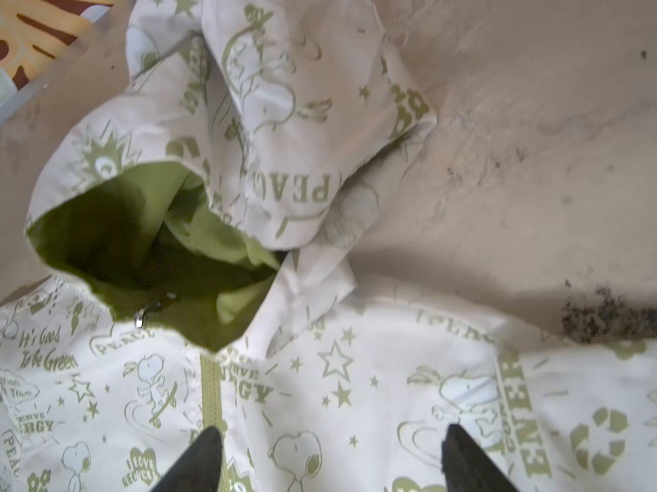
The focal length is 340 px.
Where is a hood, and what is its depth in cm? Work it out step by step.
Location: (210, 194)
Edges: (126, 88), (377, 217)
Size in the image = sqrt((377 - 126)^2 + (217 - 88)^2) = 282 px
True size ≈ 13.7 cm
Distance from the camera = focal length * true size / size in the image = 340 * 13.7 / 282 = 16.5 cm
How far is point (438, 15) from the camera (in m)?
0.196
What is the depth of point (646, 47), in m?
0.163
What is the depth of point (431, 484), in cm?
19.9
